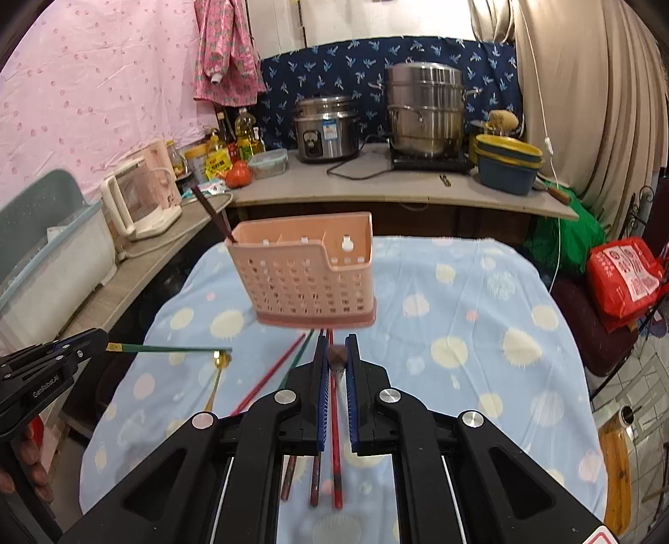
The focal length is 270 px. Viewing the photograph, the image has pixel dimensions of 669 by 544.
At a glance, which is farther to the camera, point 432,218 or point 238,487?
point 432,218

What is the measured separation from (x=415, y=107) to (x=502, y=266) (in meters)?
0.57

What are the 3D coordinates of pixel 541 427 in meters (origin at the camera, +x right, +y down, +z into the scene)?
(0.238, 0.177, 0.197)

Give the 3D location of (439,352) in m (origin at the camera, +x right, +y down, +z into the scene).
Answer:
(0.136, 0.104, 0.317)

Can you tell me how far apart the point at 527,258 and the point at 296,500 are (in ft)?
3.24

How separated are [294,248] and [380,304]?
17.3 centimetres

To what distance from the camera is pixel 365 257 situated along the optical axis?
0.36m

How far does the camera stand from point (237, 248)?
0.32 meters

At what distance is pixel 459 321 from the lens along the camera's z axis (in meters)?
0.35

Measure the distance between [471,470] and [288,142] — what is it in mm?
1441

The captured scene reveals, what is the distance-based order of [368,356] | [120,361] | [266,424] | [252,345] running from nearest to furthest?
[266,424]
[368,356]
[252,345]
[120,361]

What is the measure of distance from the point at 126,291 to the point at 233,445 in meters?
0.55

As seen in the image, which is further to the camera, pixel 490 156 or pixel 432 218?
pixel 432 218

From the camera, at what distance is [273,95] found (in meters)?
1.07

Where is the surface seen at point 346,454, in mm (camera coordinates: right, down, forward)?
(12, 192, 235)

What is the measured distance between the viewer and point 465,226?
802 mm

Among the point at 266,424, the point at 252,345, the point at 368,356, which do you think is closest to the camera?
the point at 266,424

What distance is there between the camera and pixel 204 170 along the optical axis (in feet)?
2.99

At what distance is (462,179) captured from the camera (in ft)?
2.45

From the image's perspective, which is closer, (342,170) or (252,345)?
(252,345)

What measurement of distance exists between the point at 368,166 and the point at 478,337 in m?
0.74

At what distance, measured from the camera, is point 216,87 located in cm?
89.9

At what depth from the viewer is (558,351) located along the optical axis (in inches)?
10.38
